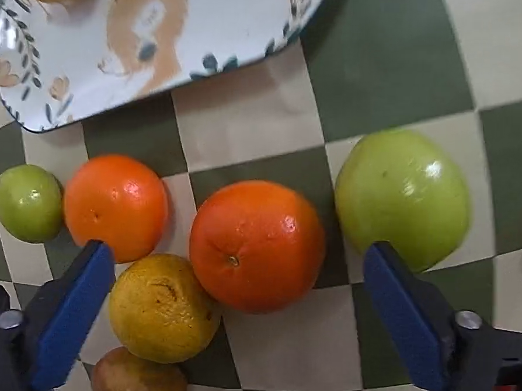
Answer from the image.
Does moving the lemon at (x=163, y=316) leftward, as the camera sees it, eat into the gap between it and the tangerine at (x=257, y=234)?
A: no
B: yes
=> A: no
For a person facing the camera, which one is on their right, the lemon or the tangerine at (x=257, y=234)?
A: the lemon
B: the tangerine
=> A: the lemon
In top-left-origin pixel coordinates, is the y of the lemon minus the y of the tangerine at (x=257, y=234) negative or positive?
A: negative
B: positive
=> B: positive
